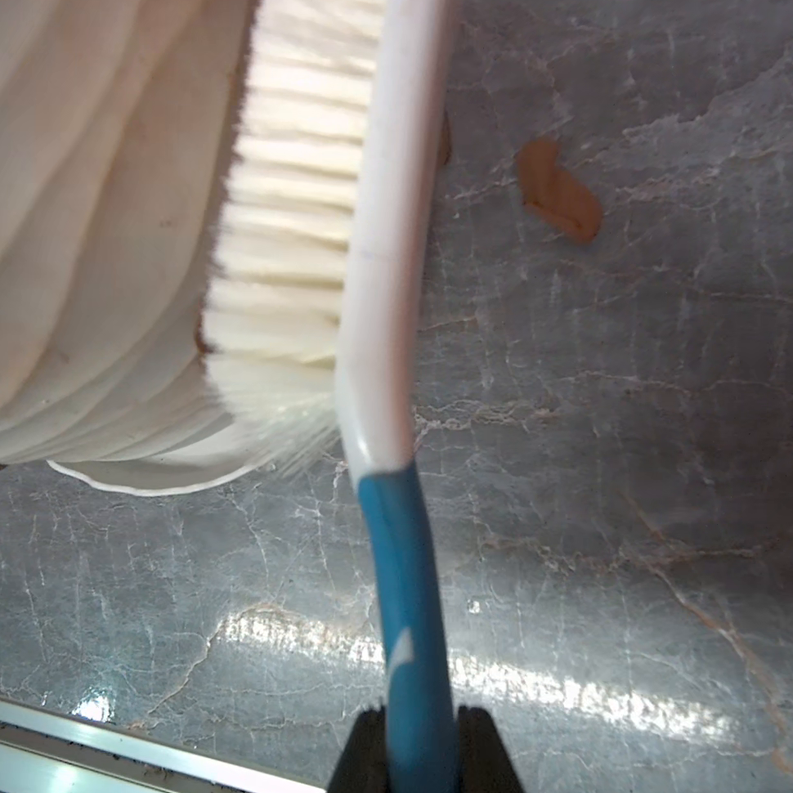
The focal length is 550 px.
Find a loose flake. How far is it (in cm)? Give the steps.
Location: (563, 194)
Endpoints: (522, 146), (588, 242)
Apparent size = sqrt((588 - 522)**2 + (242 - 146)**2) = 116 px
True size ~ 4.6 cm
Distance = focal length * true size / apparent size = 550 * 4.6 / 116 = 21.8 cm
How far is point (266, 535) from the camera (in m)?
0.234
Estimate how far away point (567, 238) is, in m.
0.213
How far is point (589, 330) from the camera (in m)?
0.210
